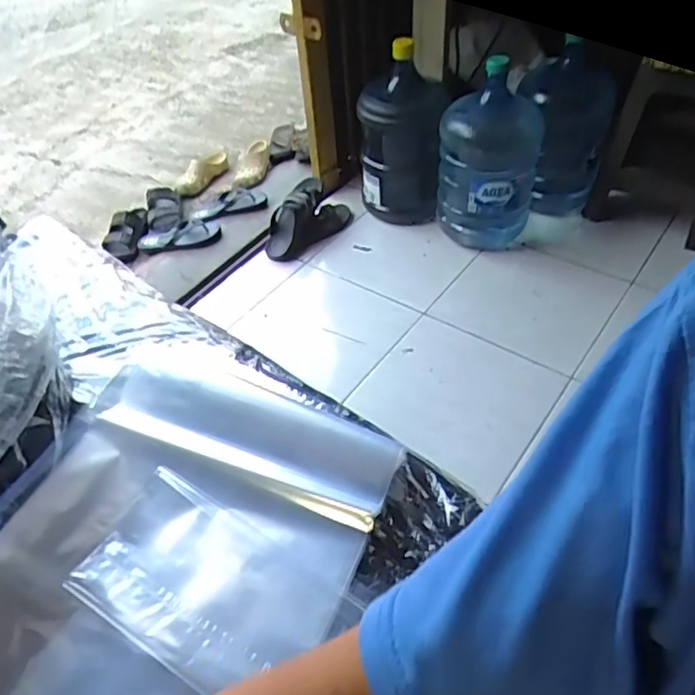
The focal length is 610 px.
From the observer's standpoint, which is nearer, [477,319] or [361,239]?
[477,319]

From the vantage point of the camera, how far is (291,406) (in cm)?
61.4

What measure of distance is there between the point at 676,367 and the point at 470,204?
1.489 m

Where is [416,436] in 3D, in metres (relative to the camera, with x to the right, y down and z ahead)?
(0.147, 0.189, 1.297)

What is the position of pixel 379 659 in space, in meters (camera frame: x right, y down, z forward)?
(0.012, 0.120, 0.234)

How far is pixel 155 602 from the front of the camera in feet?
1.628

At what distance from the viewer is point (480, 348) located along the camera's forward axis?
1.516m

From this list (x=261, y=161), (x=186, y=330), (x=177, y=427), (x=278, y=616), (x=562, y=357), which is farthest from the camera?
(x=261, y=161)

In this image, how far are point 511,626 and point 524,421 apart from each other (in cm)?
115.6

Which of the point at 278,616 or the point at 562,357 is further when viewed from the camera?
the point at 562,357

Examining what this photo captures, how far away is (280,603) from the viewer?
0.486 meters

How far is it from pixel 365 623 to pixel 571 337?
136.3cm

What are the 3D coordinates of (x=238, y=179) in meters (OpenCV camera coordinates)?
(-0.404, -0.622, 2.242)

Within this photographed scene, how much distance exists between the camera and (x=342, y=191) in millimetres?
1915

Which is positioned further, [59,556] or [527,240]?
[527,240]

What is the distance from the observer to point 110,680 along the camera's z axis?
0.465 metres

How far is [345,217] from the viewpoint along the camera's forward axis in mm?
1890

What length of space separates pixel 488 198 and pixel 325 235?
52.1 centimetres

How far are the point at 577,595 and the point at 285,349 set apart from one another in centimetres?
140.2

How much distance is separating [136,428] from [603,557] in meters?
0.499

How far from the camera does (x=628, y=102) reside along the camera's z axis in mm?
1512

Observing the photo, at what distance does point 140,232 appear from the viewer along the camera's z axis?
1913 mm

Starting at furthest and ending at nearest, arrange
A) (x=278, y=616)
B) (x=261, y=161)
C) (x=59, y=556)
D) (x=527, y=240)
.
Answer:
(x=261, y=161) > (x=527, y=240) > (x=59, y=556) > (x=278, y=616)
